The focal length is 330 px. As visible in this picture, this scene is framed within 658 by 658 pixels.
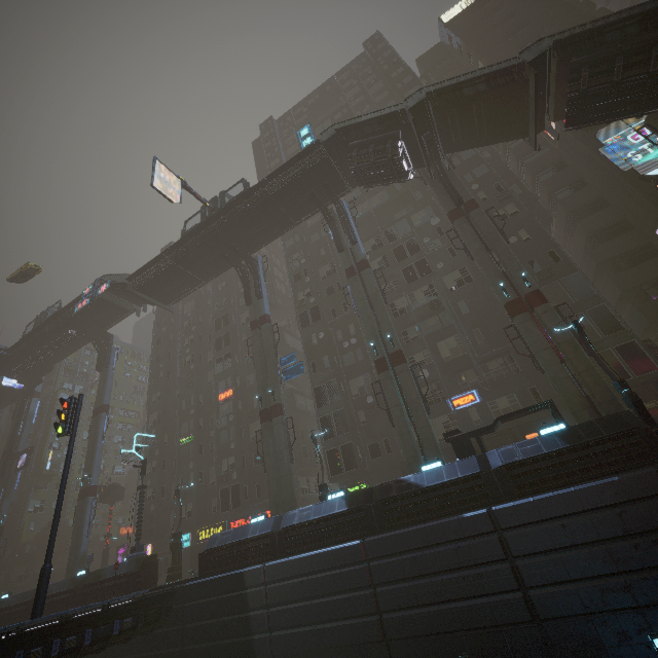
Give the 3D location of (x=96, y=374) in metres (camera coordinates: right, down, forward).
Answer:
(-49.81, 9.79, 70.38)

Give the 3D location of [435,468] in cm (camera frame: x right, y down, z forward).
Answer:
(525, 687, 1623)

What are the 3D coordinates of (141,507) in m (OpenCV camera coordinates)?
(-14.67, 13.94, 25.72)

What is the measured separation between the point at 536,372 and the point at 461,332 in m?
6.13

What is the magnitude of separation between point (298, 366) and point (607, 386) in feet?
67.4

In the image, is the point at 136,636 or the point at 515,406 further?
the point at 515,406

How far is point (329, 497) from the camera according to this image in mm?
19312

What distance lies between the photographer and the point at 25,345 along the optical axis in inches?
1690

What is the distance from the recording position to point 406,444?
67.2ft

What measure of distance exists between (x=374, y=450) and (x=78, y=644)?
20699mm

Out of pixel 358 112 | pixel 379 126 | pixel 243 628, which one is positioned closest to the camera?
pixel 243 628

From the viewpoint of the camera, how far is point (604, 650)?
10.9 m

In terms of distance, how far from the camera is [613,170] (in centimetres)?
2634

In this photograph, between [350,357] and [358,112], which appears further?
[358,112]

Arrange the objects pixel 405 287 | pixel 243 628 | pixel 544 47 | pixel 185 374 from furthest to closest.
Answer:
1. pixel 185 374
2. pixel 405 287
3. pixel 544 47
4. pixel 243 628

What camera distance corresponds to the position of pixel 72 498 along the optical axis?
188 ft

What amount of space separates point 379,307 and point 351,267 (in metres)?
5.03

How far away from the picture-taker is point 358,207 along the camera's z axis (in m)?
40.8

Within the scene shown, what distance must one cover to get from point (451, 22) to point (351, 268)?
41.7 metres

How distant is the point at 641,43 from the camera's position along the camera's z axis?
17156 millimetres

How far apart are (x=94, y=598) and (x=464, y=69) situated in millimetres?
66875

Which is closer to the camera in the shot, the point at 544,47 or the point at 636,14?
the point at 636,14

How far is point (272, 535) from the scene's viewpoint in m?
18.4
